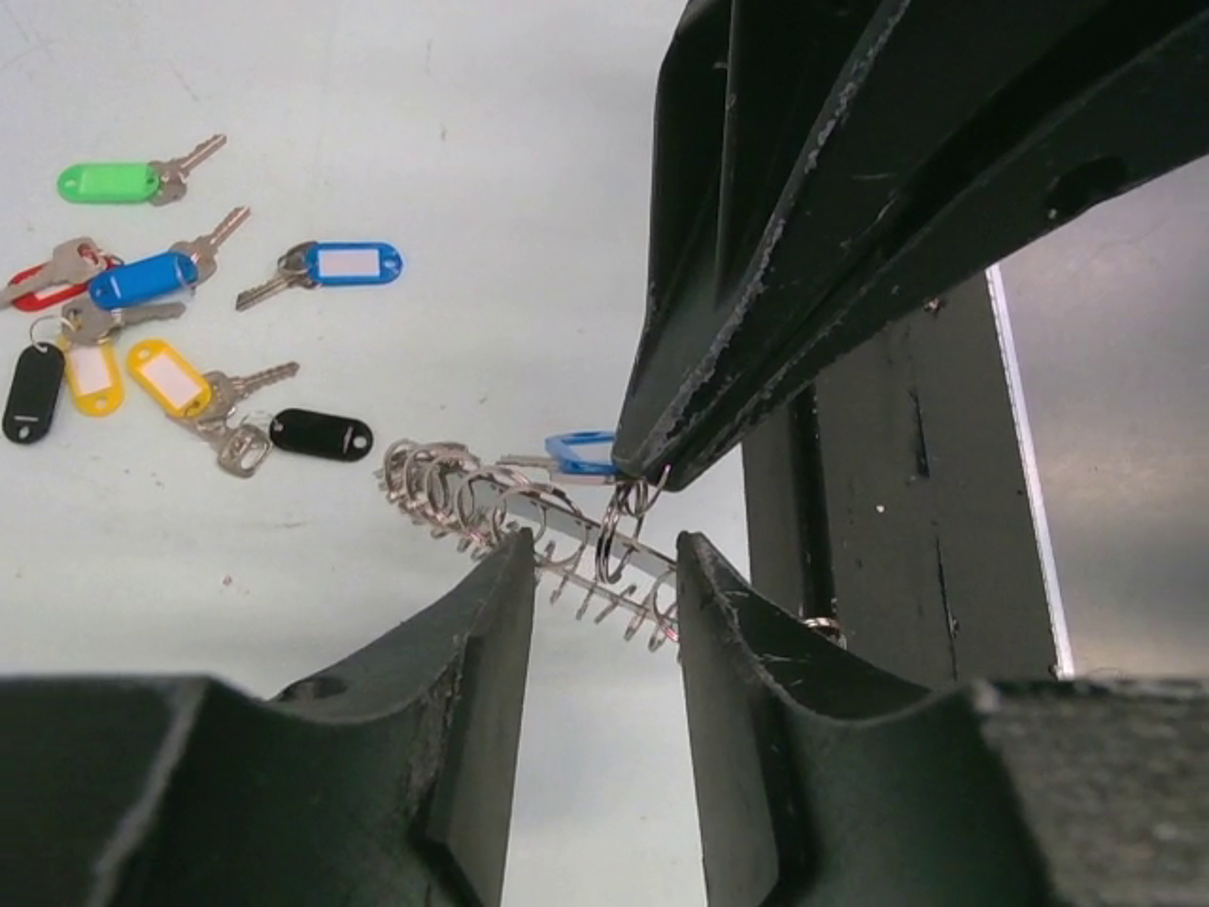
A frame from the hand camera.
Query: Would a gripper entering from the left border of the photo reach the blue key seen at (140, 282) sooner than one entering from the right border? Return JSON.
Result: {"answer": "yes"}
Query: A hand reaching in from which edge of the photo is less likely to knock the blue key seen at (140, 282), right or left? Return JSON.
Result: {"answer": "right"}
